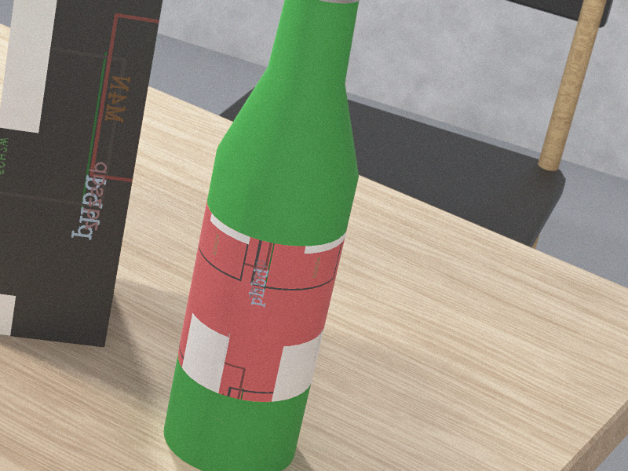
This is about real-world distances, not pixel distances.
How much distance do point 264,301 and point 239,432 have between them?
6.4cm

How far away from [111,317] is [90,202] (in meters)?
0.084

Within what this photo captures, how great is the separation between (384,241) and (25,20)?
31.3cm

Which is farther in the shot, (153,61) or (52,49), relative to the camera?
(153,61)

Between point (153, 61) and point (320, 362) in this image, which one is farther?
point (153, 61)

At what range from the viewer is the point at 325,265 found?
2.288 feet

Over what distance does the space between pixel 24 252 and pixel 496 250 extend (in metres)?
0.324

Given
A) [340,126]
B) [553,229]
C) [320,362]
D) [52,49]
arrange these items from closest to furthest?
1. [340,126]
2. [52,49]
3. [320,362]
4. [553,229]

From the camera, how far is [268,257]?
685mm

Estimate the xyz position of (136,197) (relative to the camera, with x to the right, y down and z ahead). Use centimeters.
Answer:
(-10.2, -2.2, 96.4)

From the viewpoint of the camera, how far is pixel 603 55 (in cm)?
344.4

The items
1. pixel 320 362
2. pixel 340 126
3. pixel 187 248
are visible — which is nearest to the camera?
pixel 340 126

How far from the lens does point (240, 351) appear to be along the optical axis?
0.704m

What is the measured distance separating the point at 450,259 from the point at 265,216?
0.312m

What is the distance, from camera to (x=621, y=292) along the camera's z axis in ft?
3.212

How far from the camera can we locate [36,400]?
2.478 ft

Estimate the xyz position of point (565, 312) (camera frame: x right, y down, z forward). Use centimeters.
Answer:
(14.0, 4.3, 94.1)

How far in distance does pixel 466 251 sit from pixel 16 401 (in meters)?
0.330

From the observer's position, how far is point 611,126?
11.458ft

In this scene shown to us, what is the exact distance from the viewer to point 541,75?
3.502 metres

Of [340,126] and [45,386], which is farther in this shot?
[45,386]

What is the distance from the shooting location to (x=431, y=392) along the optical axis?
0.832 m

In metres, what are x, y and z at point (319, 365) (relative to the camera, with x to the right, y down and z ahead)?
(0.003, 0.064, 0.834)
